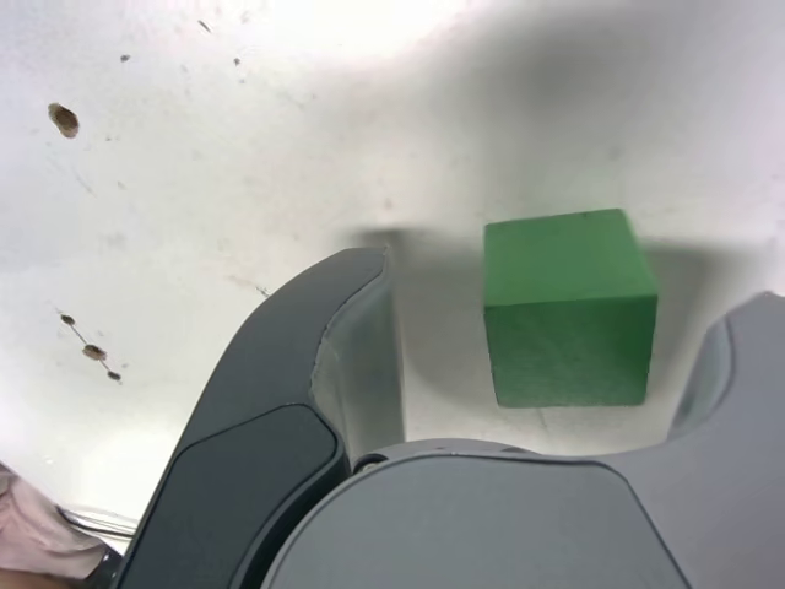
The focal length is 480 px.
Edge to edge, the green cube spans 3.9cm.
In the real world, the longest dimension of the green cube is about 5.4cm.
